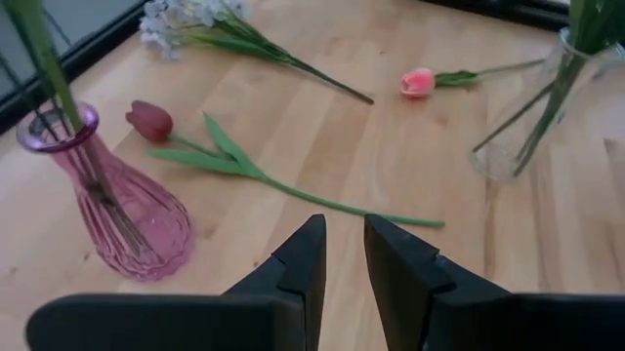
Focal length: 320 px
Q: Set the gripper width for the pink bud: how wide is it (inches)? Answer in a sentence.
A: A gripper closing on the pink bud needs an opening of about 1.7 inches.
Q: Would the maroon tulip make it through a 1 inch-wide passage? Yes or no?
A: no
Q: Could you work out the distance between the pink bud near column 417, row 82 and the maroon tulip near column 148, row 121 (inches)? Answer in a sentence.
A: distance from the pink bud to the maroon tulip is roughly 12.5 inches
